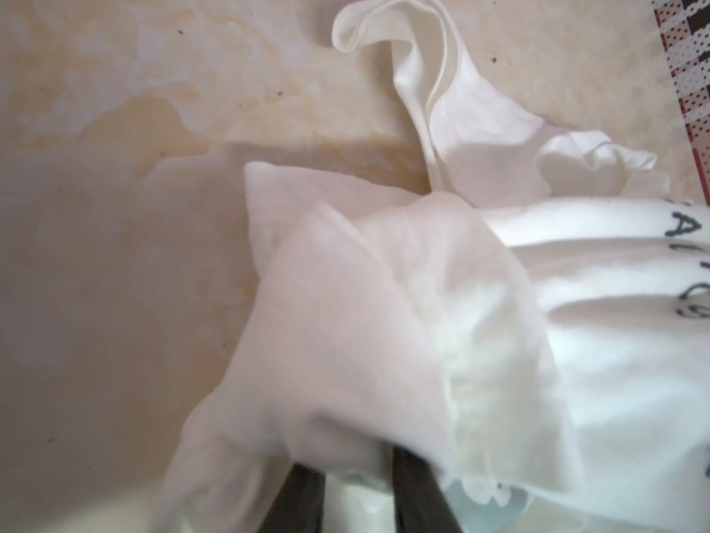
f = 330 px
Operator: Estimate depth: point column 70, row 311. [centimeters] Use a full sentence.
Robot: Measured from the camera, point column 70, row 311 is 11.2 centimeters away.
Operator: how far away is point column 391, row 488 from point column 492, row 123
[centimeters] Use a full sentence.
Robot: The direct distance between point column 492, row 123 and point column 391, row 488 works out to 19.4 centimeters.
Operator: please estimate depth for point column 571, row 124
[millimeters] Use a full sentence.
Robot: Point column 571, row 124 has a depth from the camera of 264 millimeters.
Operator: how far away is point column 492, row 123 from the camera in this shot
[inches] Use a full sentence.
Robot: Point column 492, row 123 has a depth from the camera of 7.9 inches.
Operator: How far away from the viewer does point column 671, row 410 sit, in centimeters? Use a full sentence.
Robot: Point column 671, row 410 sits 10.8 centimeters from the camera.
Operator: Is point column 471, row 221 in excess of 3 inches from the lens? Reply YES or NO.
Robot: YES
